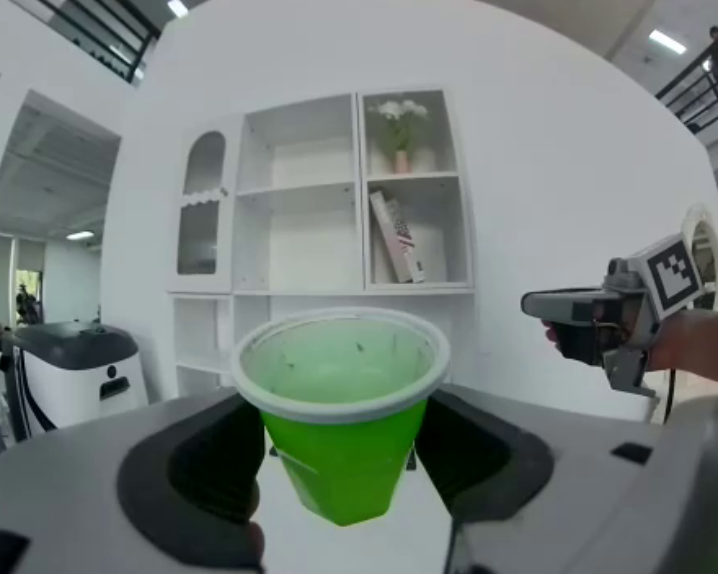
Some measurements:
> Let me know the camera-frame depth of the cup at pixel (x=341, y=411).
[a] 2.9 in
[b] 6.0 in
a
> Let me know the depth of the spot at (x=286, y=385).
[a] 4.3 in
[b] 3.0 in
a
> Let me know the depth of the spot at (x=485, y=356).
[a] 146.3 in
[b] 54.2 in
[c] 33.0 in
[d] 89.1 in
c
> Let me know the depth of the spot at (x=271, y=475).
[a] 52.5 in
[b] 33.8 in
b
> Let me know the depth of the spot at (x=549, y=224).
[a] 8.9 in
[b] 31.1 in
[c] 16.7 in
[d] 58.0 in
b
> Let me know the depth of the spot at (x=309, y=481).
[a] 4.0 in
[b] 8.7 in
a
